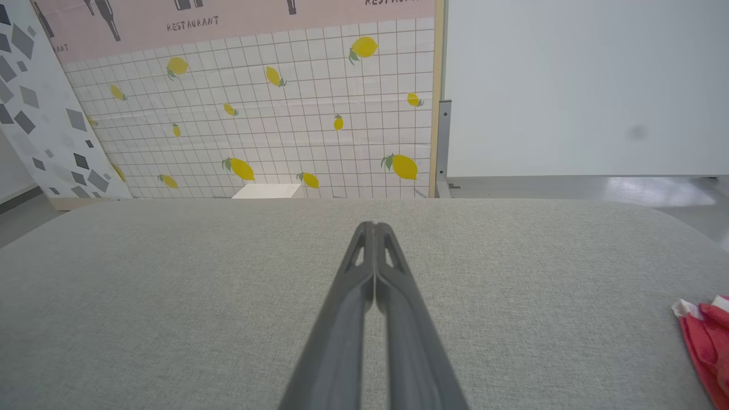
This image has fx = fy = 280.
Estimate the camera's range to pixel [288, 177].
A: 27 inches
B: 58 inches
C: 40 inches
D: 19 inches
C
What's the range from the camera to pixel [328, 77]?
A: 206 inches
B: 60 inches
C: 111 inches
D: 32 inches
D
Let me check the distance from pixel [328, 77] to pixel [674, 294].
A: 32 inches
B: 266 inches
C: 132 inches
D: 65 inches
A
